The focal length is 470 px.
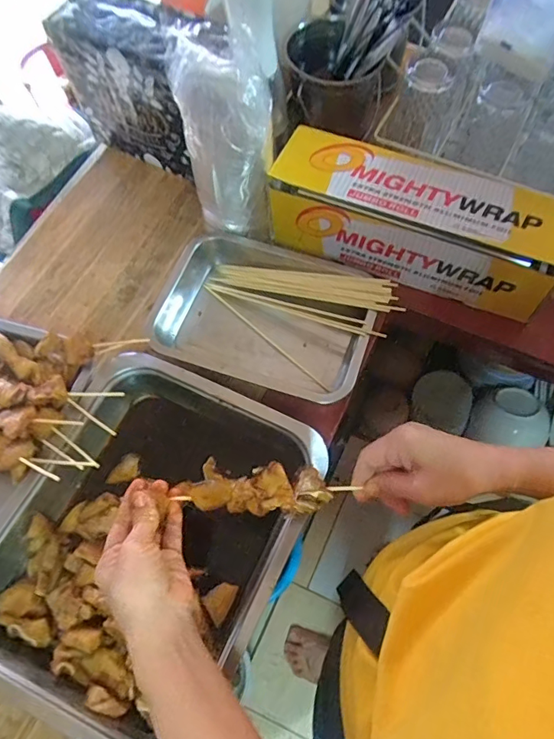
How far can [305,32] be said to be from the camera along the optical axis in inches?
26.23

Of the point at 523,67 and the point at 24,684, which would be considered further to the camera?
the point at 523,67

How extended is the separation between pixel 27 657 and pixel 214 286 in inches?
17.71

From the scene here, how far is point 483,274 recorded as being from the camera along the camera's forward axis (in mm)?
556

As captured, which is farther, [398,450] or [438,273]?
[438,273]

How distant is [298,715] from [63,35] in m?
1.357

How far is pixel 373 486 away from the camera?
41.2 cm

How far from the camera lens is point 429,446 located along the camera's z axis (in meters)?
0.375

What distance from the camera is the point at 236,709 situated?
336mm

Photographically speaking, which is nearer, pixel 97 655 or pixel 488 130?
pixel 97 655

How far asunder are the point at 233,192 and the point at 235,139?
0.240ft

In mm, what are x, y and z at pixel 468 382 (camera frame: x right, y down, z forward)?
(486, 35, 1158)

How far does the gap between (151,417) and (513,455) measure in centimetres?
39.7

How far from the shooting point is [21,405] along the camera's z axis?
1.717 ft

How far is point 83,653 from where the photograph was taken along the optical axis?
1.461ft

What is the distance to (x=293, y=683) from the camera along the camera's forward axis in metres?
1.125

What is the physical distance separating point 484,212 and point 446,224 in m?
0.047

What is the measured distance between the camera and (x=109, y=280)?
2.171 feet

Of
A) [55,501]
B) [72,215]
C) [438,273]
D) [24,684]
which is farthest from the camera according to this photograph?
[72,215]

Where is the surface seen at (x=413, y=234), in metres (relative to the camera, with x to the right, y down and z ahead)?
(0.164, -0.160, 0.559)

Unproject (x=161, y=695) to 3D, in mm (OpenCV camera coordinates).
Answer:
(-79, 228, 330)

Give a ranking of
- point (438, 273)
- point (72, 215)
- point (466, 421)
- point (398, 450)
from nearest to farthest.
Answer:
point (398, 450), point (438, 273), point (72, 215), point (466, 421)

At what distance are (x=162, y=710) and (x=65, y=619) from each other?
0.182 metres
